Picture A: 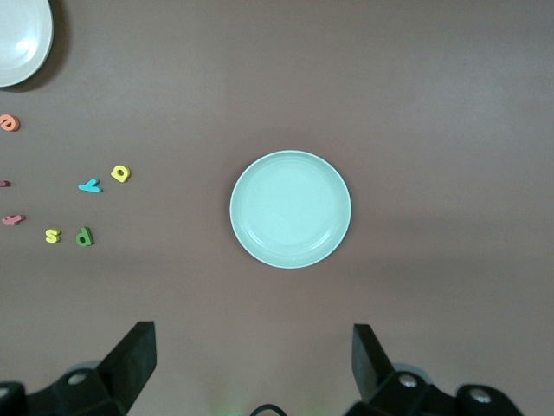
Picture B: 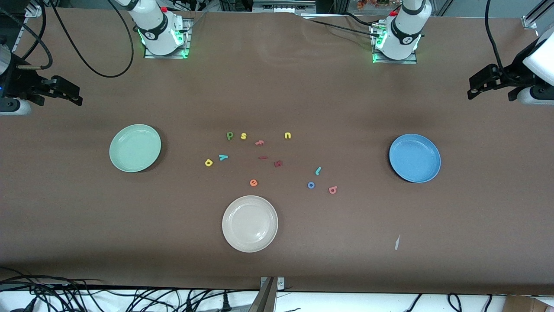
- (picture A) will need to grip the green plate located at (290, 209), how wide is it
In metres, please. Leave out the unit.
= 0.199
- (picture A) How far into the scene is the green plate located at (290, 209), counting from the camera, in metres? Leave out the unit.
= 0.570
